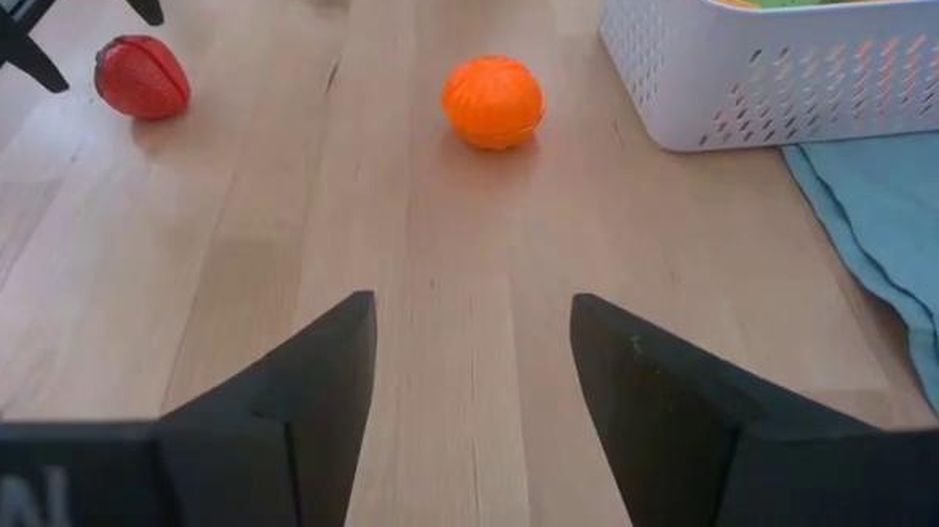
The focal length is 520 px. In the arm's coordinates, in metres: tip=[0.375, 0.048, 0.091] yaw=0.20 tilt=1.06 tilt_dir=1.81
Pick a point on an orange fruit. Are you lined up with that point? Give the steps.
Orange fruit: pixel (491, 98)
Where the gripper would land, going straight down: (473, 465)
Gap right in the image ≈ 0.016 m
Gap up in the image ≈ 0.160 m
Image right, in the arm's axes = (cos(yaw), sin(yaw)) = (cos(0.20), sin(0.20)) = (0.980, 0.199)
Image up, in the arm's axes = (-sin(yaw), cos(yaw)) = (-0.199, 0.980)
Move = gap right × image right + gap up × image up = 0.016 × (0.980, 0.199) + 0.160 × (-0.199, 0.980) = (-0.016, 0.160) m
New position = tip + move = (0.375, 0.048) + (-0.016, 0.160) = (0.359, 0.208) m
Distance to move = √((-0.016)² + 0.160²) = 0.161 m
Lined up (within 0.02 m)? 0.161 ≥ 0.02, so no
